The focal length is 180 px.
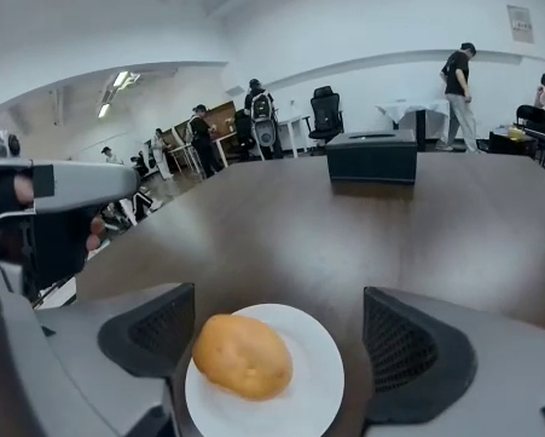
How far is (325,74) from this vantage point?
2.60 m

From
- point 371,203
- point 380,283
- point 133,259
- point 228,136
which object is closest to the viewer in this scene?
point 380,283

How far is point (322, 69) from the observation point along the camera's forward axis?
2567 millimetres

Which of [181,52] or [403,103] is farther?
[181,52]

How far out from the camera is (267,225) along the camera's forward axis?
372mm

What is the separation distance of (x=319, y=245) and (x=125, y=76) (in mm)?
5854

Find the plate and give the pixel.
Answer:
(293,423)

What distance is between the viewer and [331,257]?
0.850ft

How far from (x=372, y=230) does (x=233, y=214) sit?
0.31 m

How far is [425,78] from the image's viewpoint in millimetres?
1857

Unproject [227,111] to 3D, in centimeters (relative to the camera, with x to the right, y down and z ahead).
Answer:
(-110.5, -257.0, 395.7)

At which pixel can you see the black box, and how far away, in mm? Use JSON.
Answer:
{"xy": [371, 156], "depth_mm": 363}

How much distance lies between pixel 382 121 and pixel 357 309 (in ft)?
11.57

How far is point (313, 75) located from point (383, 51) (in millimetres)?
1284

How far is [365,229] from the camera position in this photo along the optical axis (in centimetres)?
28.2

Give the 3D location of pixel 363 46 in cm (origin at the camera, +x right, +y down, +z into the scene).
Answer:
(145.9, -269.8, 200.3)

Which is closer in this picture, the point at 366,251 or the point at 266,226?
the point at 366,251

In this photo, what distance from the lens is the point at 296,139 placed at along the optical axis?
3631 millimetres

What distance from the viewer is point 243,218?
0.42 meters

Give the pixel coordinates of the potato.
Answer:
(242, 355)
